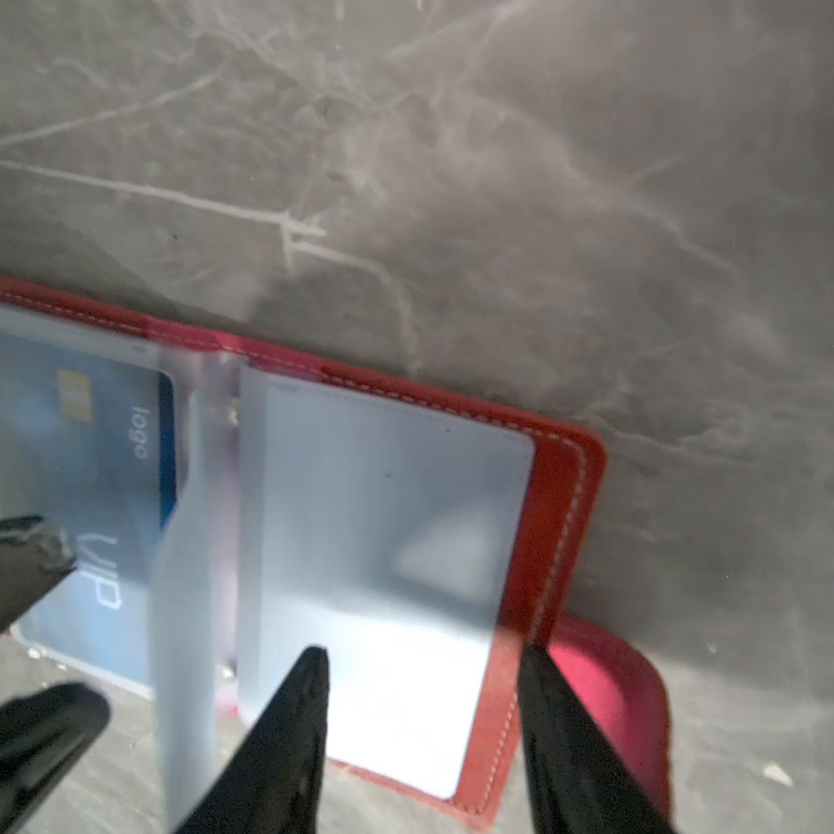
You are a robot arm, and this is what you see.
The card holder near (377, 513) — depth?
approximately 10.3 cm
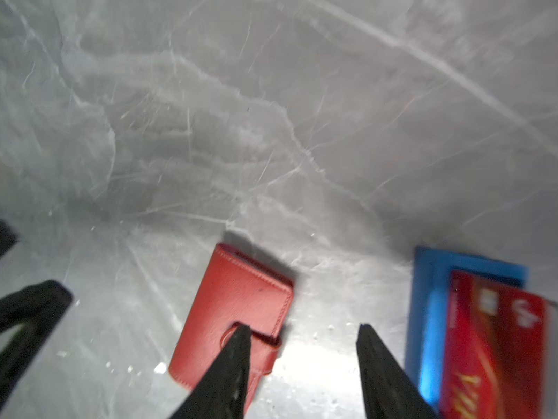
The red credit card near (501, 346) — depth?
approximately 11.2 cm
